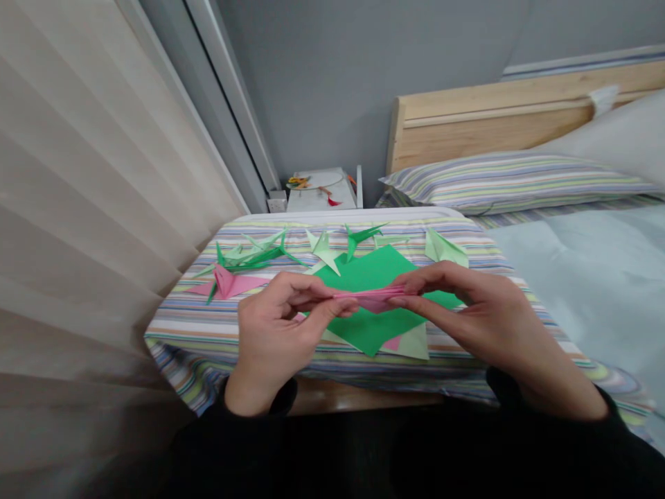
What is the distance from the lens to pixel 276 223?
0.45 m

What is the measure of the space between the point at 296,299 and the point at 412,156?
42.06 inches

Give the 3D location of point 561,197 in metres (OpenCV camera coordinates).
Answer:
(0.688, -0.207, 0.711)

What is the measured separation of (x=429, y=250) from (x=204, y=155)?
1.822ft

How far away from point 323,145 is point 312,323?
1.19 m

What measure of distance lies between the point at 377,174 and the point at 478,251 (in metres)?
1.06

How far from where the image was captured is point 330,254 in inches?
13.88

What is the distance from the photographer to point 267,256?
0.35 metres

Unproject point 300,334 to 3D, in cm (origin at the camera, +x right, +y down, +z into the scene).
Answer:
(-2.5, 8.6, 16.4)

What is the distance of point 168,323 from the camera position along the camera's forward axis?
27.6 centimetres

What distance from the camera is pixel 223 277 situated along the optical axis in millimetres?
303

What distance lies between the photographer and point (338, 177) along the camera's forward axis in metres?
0.94

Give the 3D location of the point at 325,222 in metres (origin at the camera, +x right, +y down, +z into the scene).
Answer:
(-0.014, -0.071, 0.443)

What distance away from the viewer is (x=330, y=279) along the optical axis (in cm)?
31.8

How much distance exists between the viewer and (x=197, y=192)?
44.2 cm

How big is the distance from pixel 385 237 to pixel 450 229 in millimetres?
123

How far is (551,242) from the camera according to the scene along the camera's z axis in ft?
1.56

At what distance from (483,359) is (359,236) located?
257 millimetres
